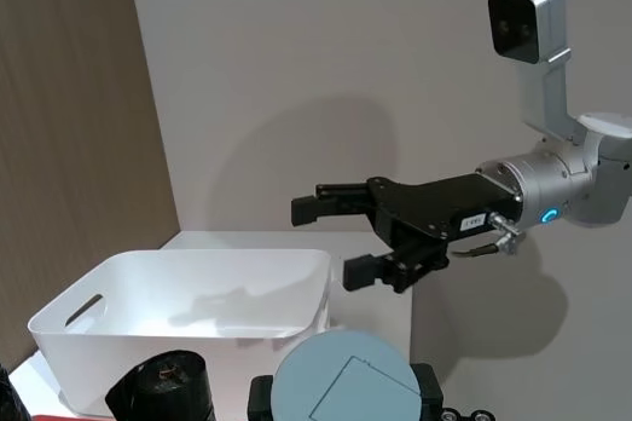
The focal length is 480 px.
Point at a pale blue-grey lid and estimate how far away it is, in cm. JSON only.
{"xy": [341, 404], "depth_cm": 15.7}
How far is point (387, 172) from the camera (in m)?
0.891
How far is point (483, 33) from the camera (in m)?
0.776
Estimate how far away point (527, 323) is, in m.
0.986
